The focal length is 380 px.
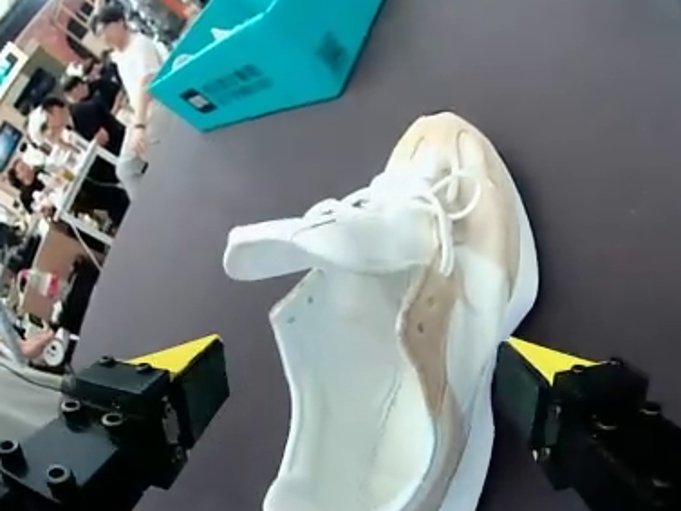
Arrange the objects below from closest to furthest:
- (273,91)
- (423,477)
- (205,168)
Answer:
(423,477) → (273,91) → (205,168)

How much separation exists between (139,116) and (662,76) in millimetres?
2299

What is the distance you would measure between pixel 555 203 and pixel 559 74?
0.413 ft

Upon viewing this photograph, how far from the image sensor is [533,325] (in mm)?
215

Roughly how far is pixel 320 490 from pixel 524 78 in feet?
1.117

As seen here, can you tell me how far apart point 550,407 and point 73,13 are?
24.506 feet

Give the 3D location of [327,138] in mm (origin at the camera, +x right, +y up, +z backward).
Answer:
(-15, 131, -413)

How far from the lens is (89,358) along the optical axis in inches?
24.88

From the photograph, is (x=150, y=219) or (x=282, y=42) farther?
(x=150, y=219)

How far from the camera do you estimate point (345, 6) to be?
1.358 feet

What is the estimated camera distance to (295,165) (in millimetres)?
429

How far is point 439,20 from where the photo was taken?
1.236 ft

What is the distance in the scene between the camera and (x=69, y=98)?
2.177 m

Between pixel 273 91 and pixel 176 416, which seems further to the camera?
pixel 273 91

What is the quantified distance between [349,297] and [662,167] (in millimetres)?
226

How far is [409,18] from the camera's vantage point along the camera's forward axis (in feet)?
1.366

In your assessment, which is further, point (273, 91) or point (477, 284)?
point (273, 91)

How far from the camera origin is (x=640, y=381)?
6.3 centimetres

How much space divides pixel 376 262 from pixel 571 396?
8.1 cm

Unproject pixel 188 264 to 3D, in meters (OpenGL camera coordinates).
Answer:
(-0.209, -0.017, -0.496)

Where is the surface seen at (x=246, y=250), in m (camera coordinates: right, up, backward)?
(-0.035, 0.002, -0.139)

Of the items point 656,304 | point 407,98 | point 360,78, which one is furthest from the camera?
point 360,78

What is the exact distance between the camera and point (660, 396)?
14.8 cm
